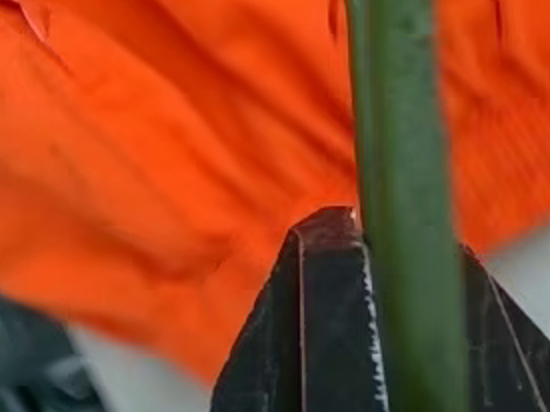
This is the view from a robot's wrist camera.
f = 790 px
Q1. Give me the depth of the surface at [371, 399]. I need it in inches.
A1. 2.4 inches

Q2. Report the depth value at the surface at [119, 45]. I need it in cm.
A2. 14.8 centimetres

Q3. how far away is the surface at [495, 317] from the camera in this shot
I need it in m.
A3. 0.068 metres

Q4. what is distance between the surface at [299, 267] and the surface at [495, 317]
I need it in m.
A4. 0.018 metres

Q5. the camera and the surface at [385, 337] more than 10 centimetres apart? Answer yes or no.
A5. No

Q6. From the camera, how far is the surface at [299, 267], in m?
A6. 0.072 metres

